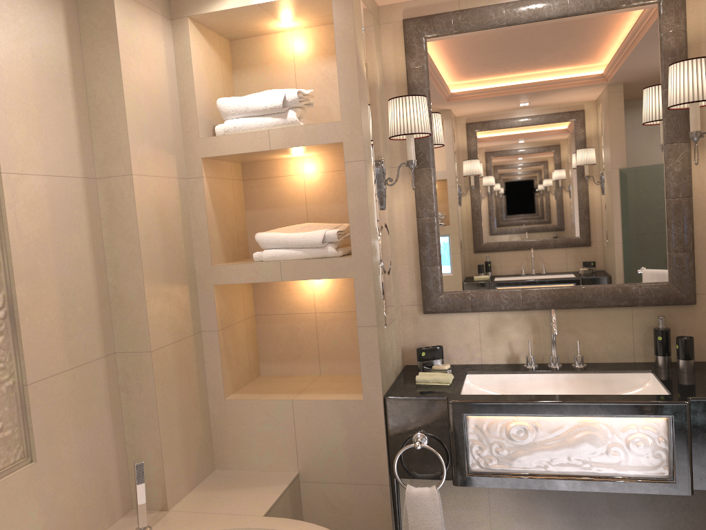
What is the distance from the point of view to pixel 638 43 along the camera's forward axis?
8.12 feet

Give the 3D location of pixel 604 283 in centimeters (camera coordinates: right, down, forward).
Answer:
(107, 8, 260)

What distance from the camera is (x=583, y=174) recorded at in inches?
101

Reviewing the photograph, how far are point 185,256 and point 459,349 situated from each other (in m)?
1.28

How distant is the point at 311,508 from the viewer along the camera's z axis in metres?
2.52

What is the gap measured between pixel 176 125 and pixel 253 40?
61 cm

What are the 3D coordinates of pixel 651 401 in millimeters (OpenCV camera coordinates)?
(1027, 469, 2105)

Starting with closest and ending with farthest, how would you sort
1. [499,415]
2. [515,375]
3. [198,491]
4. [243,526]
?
[243,526] → [499,415] → [198,491] → [515,375]

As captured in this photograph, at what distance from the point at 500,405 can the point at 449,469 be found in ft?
1.13

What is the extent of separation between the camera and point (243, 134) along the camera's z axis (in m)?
2.44

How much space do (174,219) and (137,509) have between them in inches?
42.0

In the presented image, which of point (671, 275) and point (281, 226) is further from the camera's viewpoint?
point (281, 226)

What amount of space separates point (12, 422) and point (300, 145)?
1.36 m

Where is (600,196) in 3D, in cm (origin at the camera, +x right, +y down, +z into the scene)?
(104, -29, 257)

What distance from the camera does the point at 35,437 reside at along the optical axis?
6.14ft

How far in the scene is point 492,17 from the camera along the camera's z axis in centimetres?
259

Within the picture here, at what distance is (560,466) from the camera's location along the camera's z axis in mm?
2224

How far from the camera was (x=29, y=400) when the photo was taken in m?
1.86

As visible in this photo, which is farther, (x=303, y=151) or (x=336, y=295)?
(x=336, y=295)

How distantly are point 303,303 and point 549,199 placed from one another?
1191 millimetres

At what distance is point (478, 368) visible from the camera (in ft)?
8.91

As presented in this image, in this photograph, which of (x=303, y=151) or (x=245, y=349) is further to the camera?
(x=245, y=349)

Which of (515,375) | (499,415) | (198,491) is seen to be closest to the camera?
(499,415)
